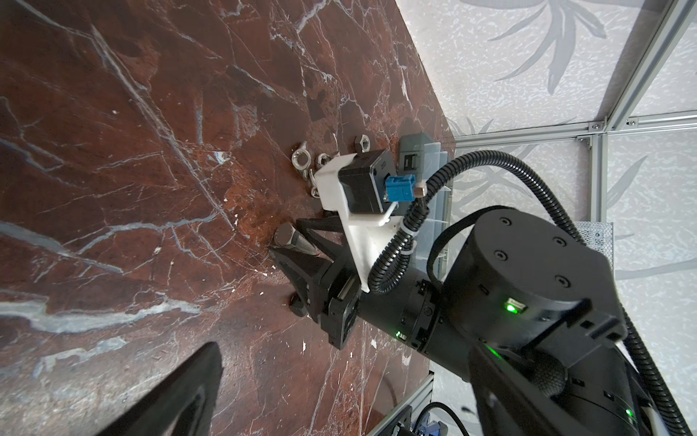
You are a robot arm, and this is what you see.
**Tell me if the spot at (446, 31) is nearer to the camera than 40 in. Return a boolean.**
True

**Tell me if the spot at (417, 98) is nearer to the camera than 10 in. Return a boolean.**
False

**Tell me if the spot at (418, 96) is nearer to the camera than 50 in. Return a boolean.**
True

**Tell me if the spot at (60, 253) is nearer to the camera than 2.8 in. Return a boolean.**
False

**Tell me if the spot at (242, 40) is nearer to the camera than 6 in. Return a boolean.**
False

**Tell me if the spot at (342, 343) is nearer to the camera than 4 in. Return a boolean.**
False

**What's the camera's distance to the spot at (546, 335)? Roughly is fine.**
~5 in

